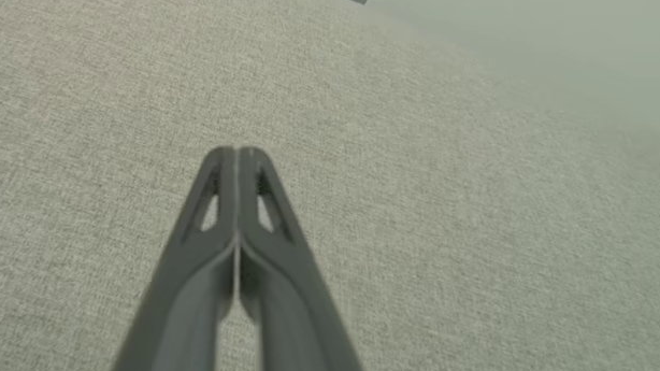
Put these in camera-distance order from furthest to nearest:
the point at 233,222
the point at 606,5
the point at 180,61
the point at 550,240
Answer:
the point at 606,5, the point at 550,240, the point at 180,61, the point at 233,222

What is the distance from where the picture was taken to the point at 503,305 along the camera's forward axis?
25.3 cm

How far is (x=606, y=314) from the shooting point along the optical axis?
283 millimetres

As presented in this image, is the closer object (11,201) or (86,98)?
(11,201)

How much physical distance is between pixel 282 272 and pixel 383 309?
15.1 centimetres

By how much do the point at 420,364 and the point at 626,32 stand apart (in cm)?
76.6

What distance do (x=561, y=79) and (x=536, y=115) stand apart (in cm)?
49.9

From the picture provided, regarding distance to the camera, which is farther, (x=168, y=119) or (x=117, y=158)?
(x=168, y=119)

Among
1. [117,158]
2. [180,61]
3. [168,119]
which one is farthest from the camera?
[180,61]

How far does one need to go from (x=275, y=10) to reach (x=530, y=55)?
0.589m

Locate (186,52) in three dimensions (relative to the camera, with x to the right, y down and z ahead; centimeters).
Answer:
(-7.5, -7.2, 26.7)

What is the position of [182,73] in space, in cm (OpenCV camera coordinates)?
(-7.4, -5.7, 25.4)

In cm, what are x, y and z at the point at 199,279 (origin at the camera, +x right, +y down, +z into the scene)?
(-1.8, 1.3, 7.2)

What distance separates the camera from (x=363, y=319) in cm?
21.2

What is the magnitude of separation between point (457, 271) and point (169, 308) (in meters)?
0.202

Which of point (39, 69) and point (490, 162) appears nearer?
point (39, 69)

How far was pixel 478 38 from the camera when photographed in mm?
807

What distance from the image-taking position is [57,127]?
7.75 inches

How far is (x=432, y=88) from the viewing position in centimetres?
36.6

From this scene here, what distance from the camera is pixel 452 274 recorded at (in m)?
0.251

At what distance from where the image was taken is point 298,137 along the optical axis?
0.262m

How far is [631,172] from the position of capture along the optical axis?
41.9 cm

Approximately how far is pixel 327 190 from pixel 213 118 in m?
0.063
